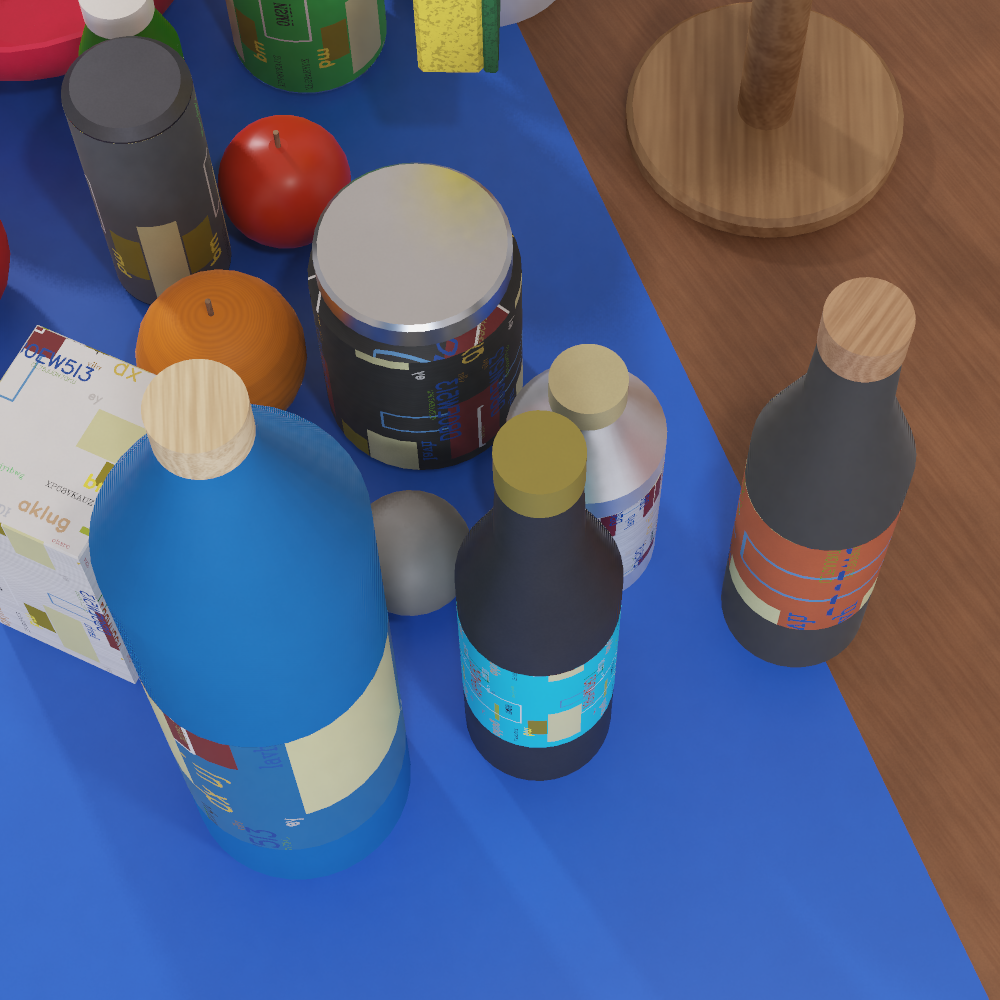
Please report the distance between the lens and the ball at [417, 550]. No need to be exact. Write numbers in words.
Eighty-six centimetres
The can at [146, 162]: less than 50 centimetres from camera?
No
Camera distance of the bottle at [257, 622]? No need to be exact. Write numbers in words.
Sixty-four centimetres
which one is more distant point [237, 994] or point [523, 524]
Point [237, 994]
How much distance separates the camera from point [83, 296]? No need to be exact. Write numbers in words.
Ninety-eight centimetres
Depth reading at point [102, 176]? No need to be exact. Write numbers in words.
Eighty-eight centimetres
